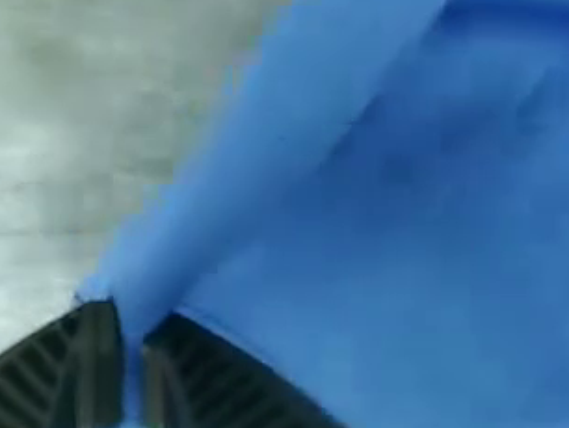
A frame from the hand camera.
How far away from the viewer does the blue shirt @ (x=508, y=166) sit? Tell me briefly.
I'd say 5.9in.
depth from camera for the spot at pixel (x=129, y=75)
Tell me briefly.
Somewhere near 6.0in.
Distance, the spot at pixel (x=129, y=75) to the blue shirt @ (x=508, y=166)? Tell me briefly.
About 2.7in, straight-line.
What's the range from the camera to the spot at pixel (x=534, y=0)? Tell me briefly.
That's 5.6in.
9in — is the spot at pixel (x=473, y=250) closer than that to the camera?
yes
What's the z-distance of the spot at pixel (x=436, y=404) from the camera? Tell me briefly.
Roughly 6.3in.
Guess how far the spot at pixel (x=238, y=151) is from the lens. Tell me briefly.
It's roughly 5.6in from the lens.
How much is the distance from the spot at pixel (x=238, y=151) to the spot at pixel (x=51, y=294)? Tell me briefly.
It comes to 2.0in.
